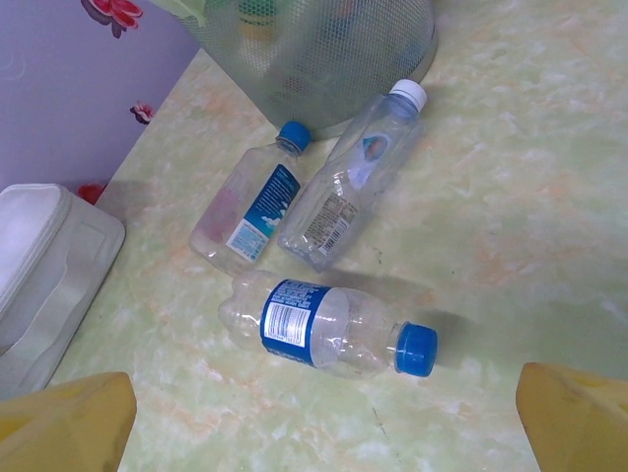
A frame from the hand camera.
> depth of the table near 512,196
About 28.3 centimetres.
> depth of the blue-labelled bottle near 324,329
About 24.3 centimetres.
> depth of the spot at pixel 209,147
About 51.5 centimetres.
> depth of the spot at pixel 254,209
About 35.2 centimetres.
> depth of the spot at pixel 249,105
About 51.7 centimetres.
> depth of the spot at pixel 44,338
About 42.6 centimetres.
